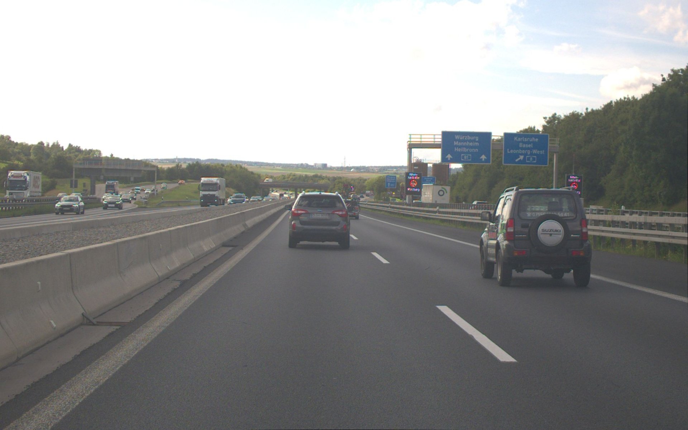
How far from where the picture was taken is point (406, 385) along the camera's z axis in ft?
33.4

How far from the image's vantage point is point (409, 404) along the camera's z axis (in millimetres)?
9207

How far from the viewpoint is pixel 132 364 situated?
11294mm

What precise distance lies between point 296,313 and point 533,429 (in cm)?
809

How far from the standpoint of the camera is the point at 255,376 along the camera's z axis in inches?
419

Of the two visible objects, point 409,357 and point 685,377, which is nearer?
point 685,377

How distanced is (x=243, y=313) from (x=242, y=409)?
7.65m

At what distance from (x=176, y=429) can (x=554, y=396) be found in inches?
125

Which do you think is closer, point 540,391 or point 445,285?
point 540,391

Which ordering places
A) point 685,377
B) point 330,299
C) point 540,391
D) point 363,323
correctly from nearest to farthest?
point 540,391 < point 685,377 < point 363,323 < point 330,299

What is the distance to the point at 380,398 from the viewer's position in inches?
372

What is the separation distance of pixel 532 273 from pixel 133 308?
674 centimetres

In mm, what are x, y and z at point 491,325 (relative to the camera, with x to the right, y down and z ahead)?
(1832, 1404, 15061)

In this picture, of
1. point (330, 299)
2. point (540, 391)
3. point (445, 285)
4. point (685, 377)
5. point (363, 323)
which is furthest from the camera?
point (445, 285)

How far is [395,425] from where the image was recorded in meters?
8.35

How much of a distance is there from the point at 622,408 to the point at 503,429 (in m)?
1.31

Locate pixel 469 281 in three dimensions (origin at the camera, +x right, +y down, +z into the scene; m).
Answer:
(2.42, 1.33, 23.29)

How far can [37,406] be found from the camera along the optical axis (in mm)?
9044

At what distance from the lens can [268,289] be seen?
20363mm

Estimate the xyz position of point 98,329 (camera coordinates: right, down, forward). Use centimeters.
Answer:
(-284, 138, 1434)

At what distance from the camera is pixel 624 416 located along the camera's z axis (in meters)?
8.63

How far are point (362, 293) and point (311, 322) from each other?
479cm

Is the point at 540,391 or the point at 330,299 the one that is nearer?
the point at 540,391
